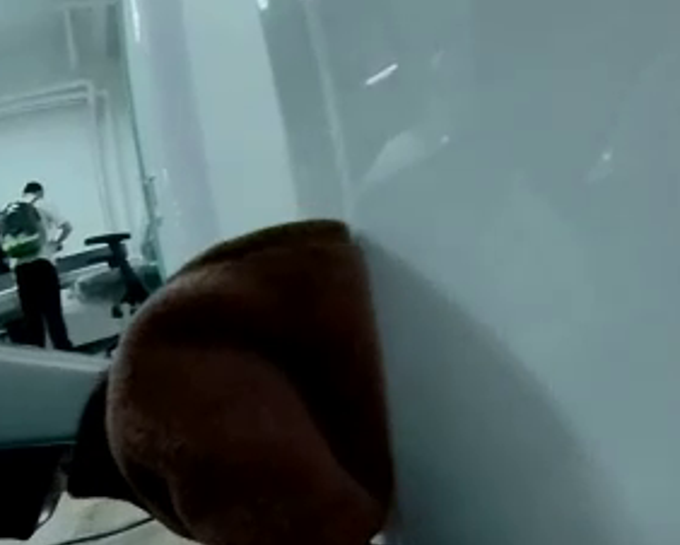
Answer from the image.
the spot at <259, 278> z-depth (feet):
0.3
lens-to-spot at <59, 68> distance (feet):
11.3
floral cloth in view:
no
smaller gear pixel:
smaller gear not found
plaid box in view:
no
